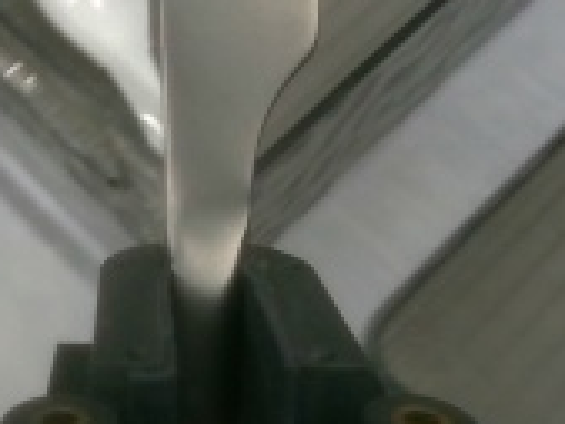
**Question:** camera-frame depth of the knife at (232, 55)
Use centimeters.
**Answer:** 9.4 cm

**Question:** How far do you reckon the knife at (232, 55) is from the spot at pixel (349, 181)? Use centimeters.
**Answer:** 17.0 cm

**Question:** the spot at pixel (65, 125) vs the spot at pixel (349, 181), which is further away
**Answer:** the spot at pixel (349, 181)

